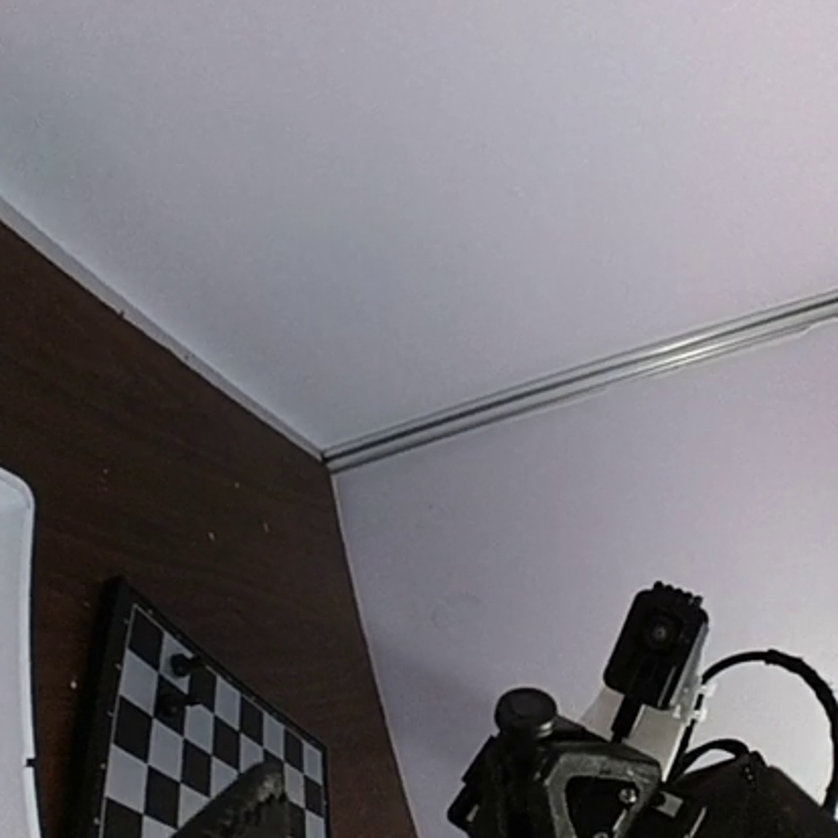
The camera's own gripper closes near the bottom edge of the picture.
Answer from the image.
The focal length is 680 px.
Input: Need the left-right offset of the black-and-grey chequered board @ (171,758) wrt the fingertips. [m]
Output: 0.210 to the left
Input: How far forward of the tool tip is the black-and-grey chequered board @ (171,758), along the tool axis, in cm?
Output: 18.1
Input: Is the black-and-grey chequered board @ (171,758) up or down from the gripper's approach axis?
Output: down
